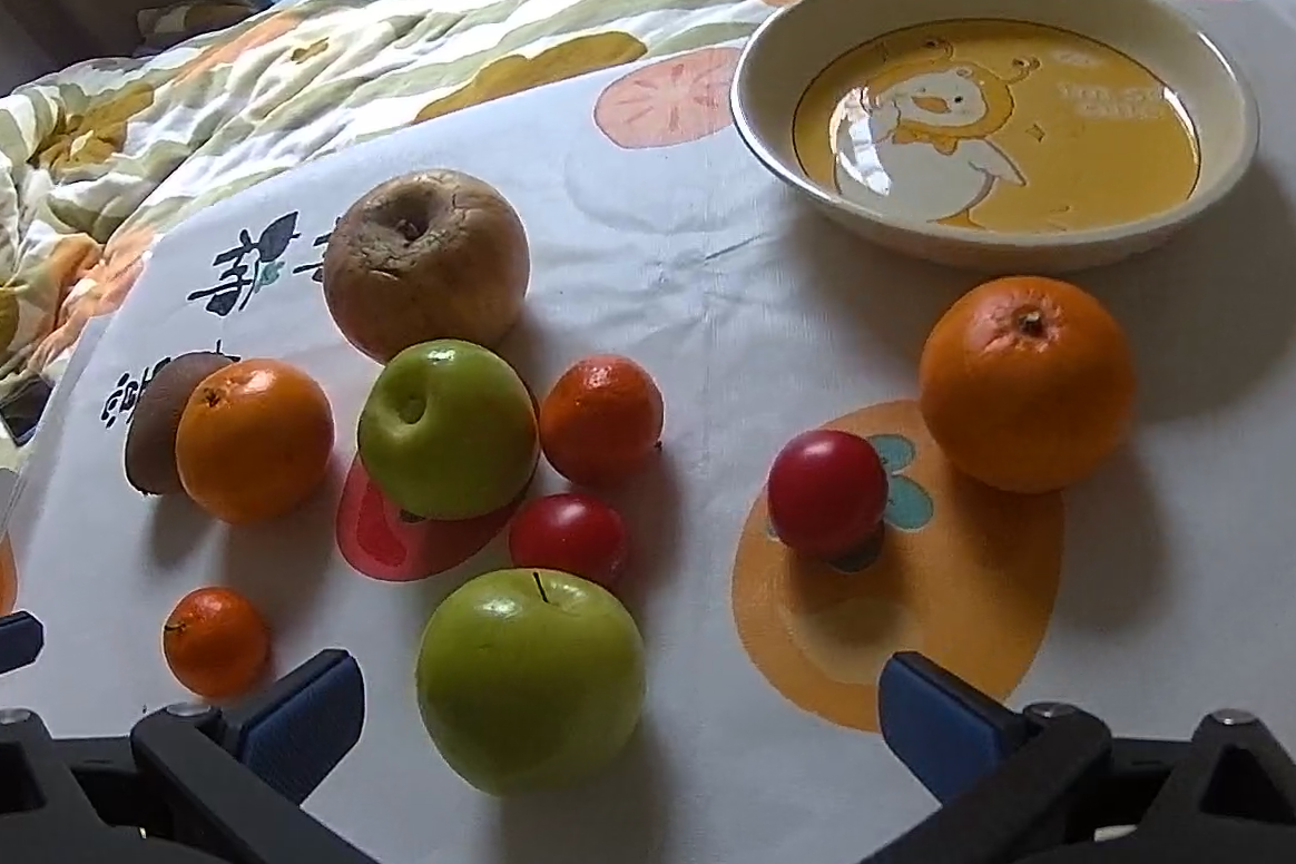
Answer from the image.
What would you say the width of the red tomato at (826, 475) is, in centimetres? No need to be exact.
3 cm.
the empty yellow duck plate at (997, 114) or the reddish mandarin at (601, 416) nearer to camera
The reddish mandarin.
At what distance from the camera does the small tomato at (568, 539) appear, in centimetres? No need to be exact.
22 cm.
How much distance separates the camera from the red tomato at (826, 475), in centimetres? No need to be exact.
20 cm.
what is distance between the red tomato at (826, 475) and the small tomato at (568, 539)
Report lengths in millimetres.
69 mm.
